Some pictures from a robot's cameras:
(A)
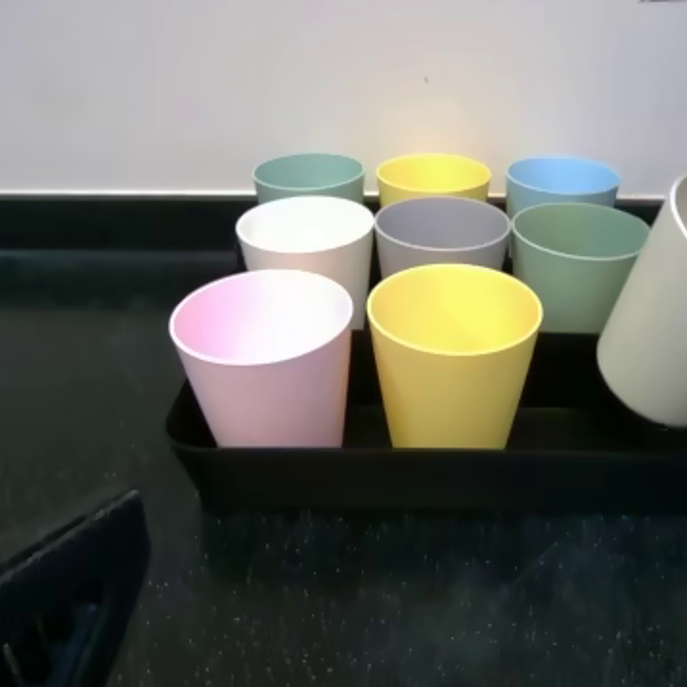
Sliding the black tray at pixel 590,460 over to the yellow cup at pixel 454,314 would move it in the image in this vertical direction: up.
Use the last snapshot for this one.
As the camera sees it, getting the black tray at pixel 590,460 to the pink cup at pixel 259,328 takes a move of 15 cm to the left, 6 cm up and 3 cm forward.
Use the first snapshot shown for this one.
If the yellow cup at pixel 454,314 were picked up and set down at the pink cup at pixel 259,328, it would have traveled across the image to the left.
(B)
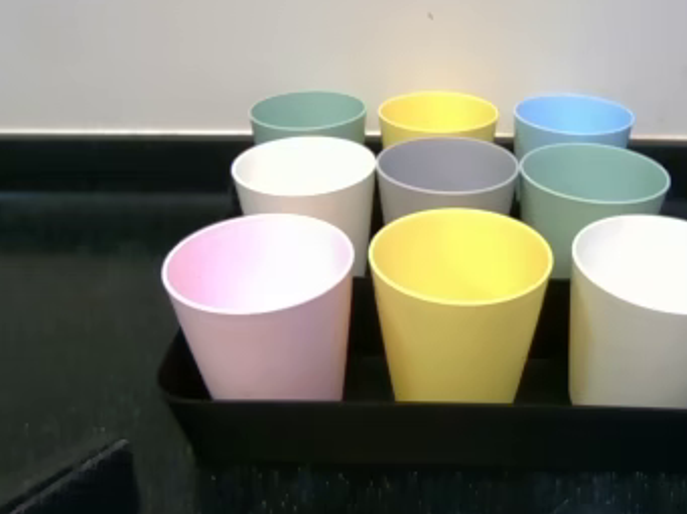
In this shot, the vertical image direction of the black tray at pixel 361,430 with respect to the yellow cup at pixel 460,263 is down.
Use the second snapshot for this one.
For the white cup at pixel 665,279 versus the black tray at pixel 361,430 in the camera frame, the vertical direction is up.
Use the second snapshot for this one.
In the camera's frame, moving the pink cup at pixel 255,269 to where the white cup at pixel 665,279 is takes 19 cm to the right, 0 cm down and 0 cm forward.
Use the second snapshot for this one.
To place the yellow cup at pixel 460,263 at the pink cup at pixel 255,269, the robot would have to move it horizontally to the left in the image.
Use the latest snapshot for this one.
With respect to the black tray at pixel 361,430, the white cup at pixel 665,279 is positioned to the right in the frame.
